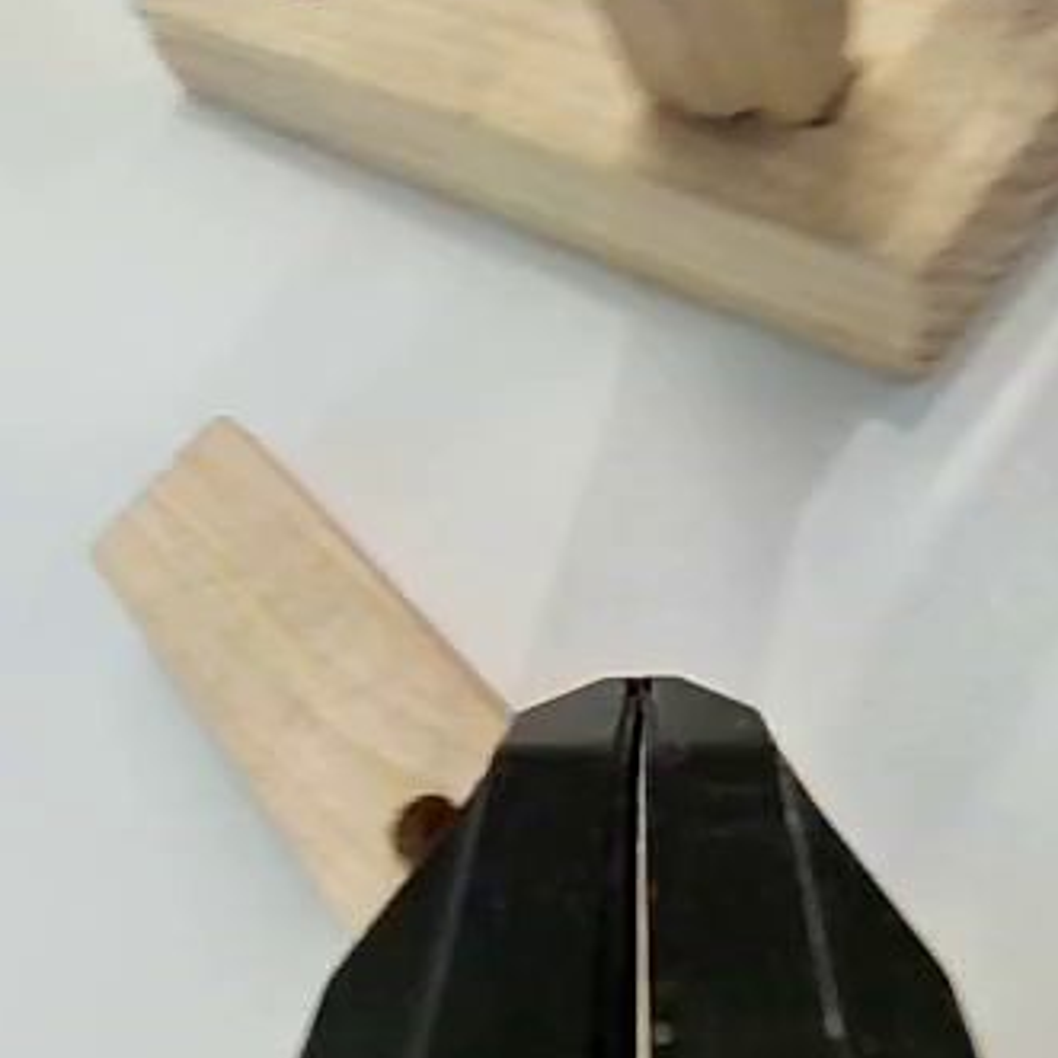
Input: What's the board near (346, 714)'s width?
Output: Maybe 37 mm.
